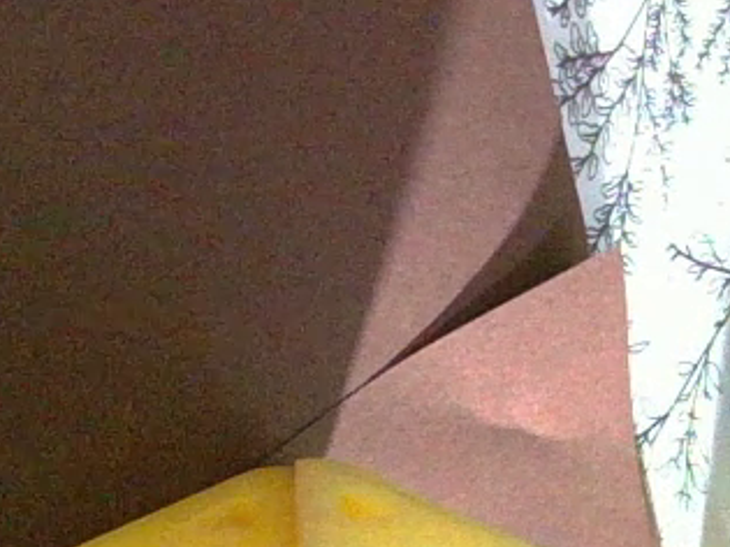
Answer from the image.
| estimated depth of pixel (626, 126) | 132 millimeters. |
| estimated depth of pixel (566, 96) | 122 millimeters. |
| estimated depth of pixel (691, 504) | 154 millimeters. |
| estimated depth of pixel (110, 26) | 78 millimeters. |
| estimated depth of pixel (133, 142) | 82 millimeters. |
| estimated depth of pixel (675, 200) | 142 millimeters. |
